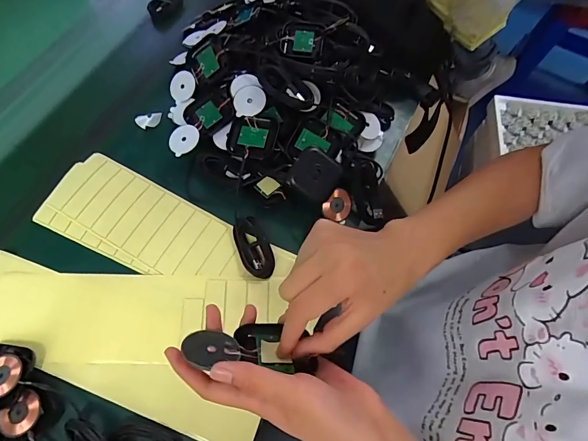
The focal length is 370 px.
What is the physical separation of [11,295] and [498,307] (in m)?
0.49

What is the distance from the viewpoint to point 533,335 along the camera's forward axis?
0.894ft

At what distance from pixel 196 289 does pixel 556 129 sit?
0.97m

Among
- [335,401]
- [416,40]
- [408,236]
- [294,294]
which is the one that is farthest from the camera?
[416,40]

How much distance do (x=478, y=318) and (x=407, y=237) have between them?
0.319 feet

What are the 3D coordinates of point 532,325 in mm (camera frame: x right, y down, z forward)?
(163, 73, 274)

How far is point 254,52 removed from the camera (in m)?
0.47

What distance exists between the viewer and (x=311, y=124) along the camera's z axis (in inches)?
18.12

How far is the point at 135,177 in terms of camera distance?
0.47 metres

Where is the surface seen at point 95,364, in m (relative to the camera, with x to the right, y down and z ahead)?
(-0.213, 0.154, 0.379)

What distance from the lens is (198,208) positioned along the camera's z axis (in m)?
0.46

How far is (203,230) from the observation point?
1.472ft

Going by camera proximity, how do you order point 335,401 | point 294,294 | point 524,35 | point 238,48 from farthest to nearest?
point 524,35
point 238,48
point 294,294
point 335,401

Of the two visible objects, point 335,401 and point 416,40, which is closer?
point 335,401

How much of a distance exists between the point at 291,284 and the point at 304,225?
0.20 m

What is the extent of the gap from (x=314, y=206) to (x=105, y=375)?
0.981 ft

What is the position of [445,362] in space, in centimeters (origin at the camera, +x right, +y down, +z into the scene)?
(14.0, 13.3, 36.3)

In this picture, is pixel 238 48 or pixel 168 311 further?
pixel 238 48

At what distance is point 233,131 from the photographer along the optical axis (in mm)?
460

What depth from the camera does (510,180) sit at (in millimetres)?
358

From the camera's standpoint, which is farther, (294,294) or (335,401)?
(294,294)

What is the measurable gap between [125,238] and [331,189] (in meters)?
0.26

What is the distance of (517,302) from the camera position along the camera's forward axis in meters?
0.29
